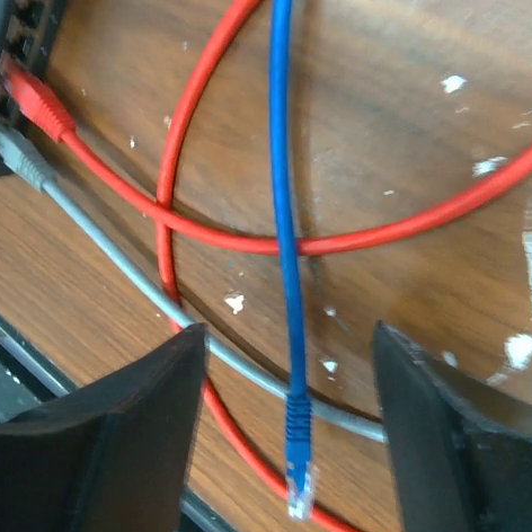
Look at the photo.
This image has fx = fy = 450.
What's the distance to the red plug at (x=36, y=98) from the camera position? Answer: approx. 17.9 centimetres
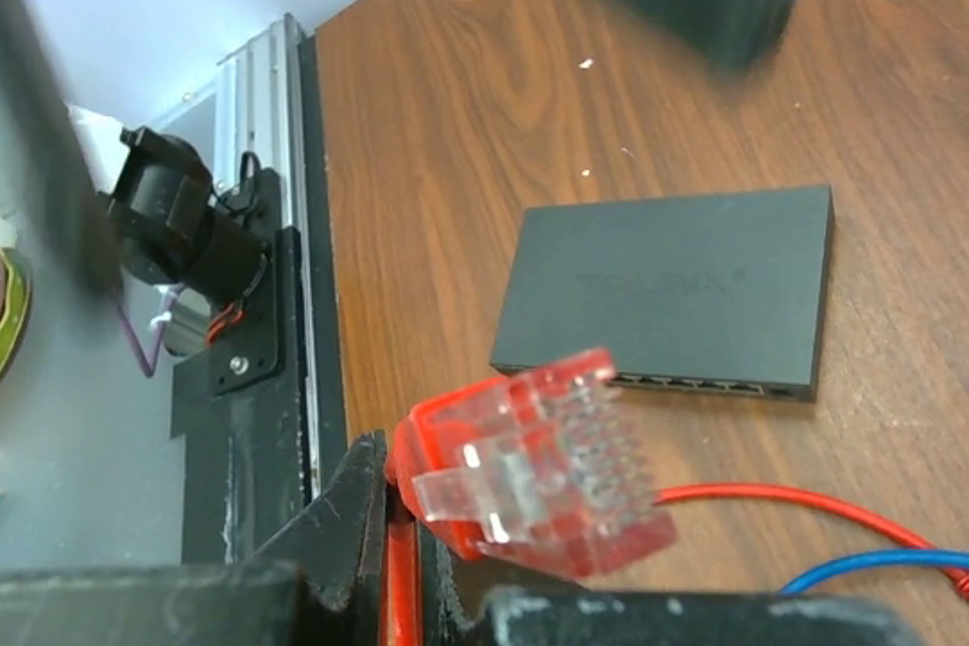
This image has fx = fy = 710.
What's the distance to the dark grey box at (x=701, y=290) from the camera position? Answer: approx. 34.1 centimetres
